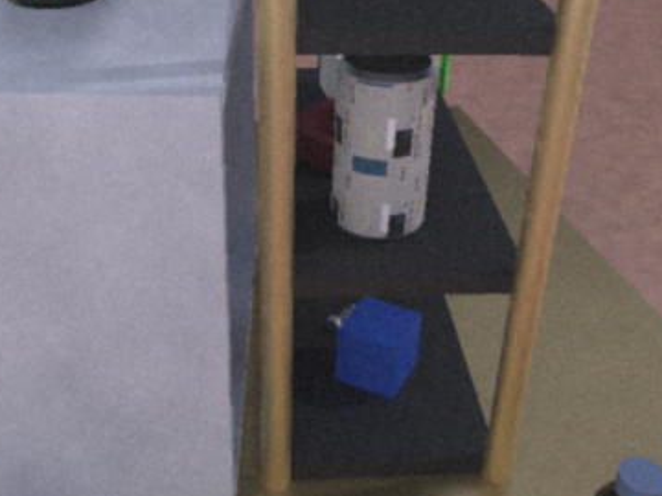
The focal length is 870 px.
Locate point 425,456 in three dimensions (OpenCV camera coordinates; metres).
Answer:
(0.071, 0.156, 0.662)

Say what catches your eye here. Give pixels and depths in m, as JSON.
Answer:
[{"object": "cube", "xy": [377, 346], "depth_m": 0.694}, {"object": "can", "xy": [383, 144], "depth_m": 0.560}]

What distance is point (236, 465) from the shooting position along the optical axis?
64.4 cm

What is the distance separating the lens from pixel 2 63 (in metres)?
0.47

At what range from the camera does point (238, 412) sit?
2.266ft

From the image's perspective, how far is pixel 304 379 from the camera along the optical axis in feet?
2.40

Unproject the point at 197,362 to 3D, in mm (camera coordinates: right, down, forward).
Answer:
(-80, 69, 529)

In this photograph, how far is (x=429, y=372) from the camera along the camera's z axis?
0.74m

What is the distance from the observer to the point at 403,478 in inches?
26.09

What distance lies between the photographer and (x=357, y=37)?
0.48m

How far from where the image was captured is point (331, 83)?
793 mm
